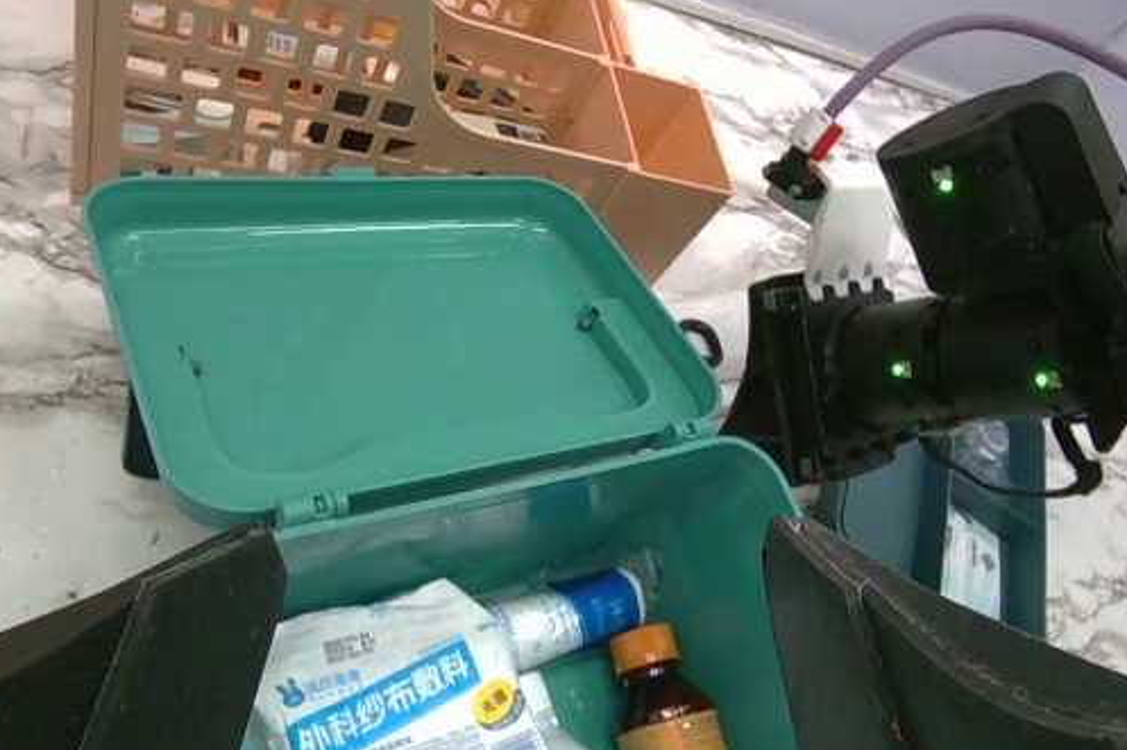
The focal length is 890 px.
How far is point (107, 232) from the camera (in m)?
0.316
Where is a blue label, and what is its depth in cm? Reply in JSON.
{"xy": [391, 703], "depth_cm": 28.8}
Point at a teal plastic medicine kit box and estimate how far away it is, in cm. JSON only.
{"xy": [422, 375], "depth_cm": 34.2}
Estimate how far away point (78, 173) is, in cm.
38.9
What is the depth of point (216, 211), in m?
0.342
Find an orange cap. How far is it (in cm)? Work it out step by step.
Pixel: (642, 646)
Edges: (614, 655), (675, 638)
Size in the image = √((675 - 614)² + (655 - 638)²) = 63 px
Physical size ≈ 2.8 cm
Distance = focal length × physical size / size in the image = 890 × 2.8 / 63 = 39.6 cm
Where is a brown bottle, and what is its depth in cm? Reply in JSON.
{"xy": [674, 748], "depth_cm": 35.8}
